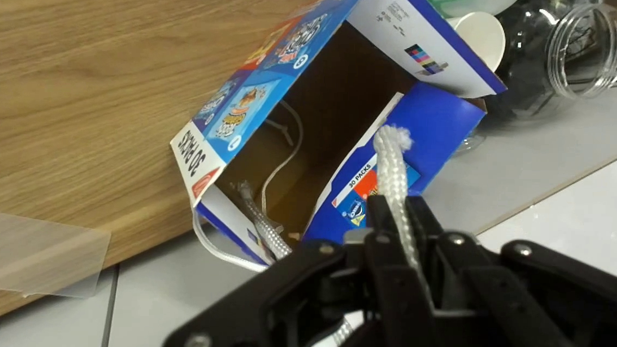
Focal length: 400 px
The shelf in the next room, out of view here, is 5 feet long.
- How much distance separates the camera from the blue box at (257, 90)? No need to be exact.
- 342 mm
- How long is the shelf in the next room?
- The shelf is 5 feet long.
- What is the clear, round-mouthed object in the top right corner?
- A transparent jar
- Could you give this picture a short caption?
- Gripper holding white cord over an open carton
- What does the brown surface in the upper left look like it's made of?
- It looks like wood or a wood-effect laminate.
